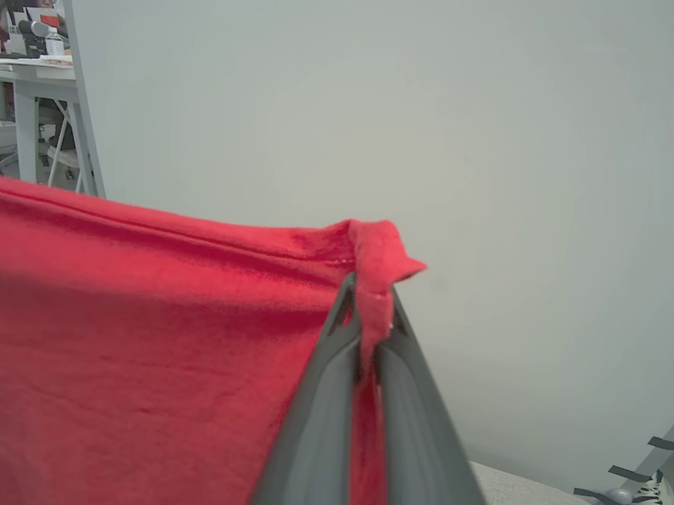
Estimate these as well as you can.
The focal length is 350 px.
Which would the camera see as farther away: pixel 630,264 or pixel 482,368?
Pixel 482,368.

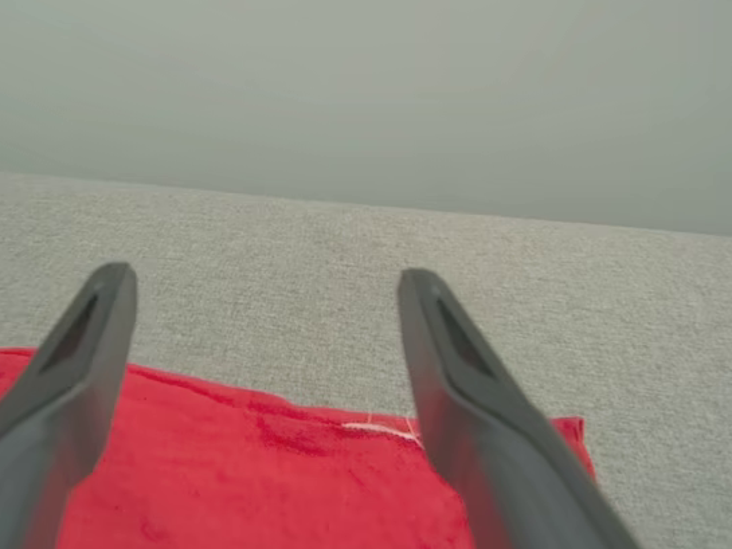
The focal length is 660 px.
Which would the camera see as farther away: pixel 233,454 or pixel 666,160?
Pixel 666,160.

